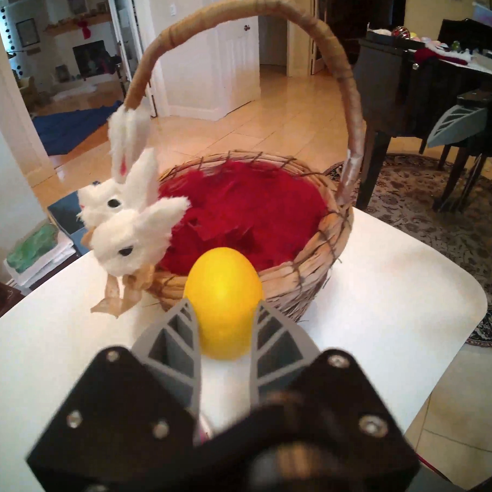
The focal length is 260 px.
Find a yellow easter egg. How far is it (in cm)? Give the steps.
Pixel: (223, 299)
Edges: (209, 250), (243, 355)
Apparent size = sqrt((243 - 209)^2 + (355 - 250)^2) = 110 px
Actual size: about 5.3 cm
Distance from the camera = focal length * actual size / apparent size = 260 * 5.3 / 110 = 12.5 cm
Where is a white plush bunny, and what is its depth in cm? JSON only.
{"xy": [135, 242], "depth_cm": 18.6}
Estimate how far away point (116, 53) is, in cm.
360.6
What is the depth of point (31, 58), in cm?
384.7
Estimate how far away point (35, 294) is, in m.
0.349
